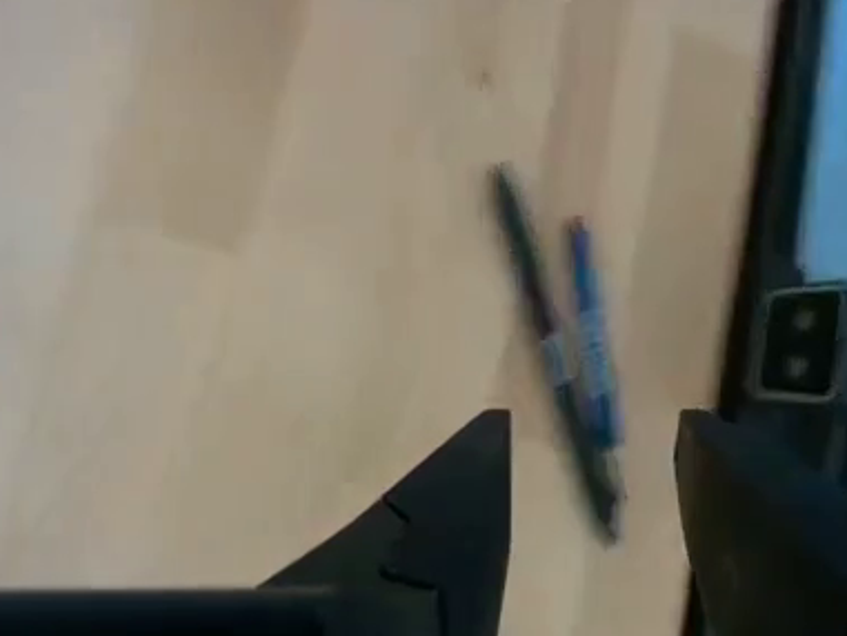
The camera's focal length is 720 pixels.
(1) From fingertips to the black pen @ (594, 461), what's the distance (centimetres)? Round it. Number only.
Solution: 16
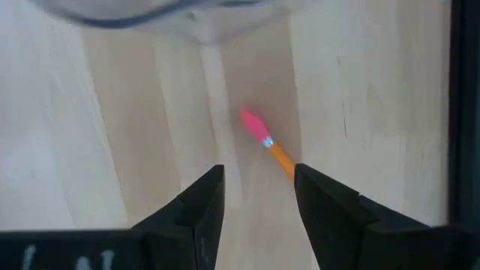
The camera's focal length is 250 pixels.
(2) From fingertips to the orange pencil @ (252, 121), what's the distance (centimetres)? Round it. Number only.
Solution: 7
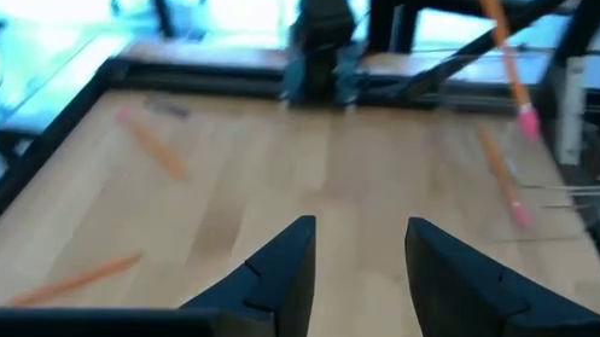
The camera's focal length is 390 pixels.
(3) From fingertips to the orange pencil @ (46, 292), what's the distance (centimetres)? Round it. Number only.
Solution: 43
